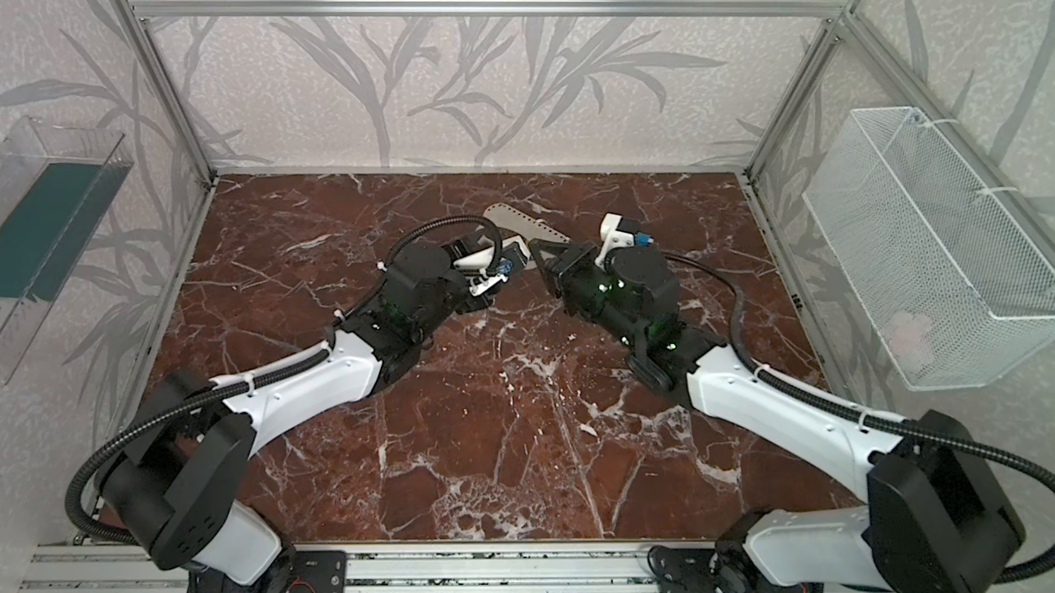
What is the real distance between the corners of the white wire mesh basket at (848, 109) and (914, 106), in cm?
9.6
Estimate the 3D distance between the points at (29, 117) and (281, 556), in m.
0.65
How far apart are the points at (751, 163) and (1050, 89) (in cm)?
60.1
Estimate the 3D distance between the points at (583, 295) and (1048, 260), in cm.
50.1
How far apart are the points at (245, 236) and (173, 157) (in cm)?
22.1
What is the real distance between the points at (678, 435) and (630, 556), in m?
0.19
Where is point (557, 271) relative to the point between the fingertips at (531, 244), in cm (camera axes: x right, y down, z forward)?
1.9, 2.9, -10.3
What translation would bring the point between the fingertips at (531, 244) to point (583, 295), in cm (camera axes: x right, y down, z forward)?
5.2, 5.9, -9.8
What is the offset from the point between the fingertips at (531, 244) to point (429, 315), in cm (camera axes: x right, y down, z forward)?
-13.7, 8.0, -11.7
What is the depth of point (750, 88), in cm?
112.8
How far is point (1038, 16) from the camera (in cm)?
68.3
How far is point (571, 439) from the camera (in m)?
0.88
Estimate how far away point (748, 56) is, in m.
1.08
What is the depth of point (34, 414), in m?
0.79
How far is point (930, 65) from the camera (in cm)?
83.5
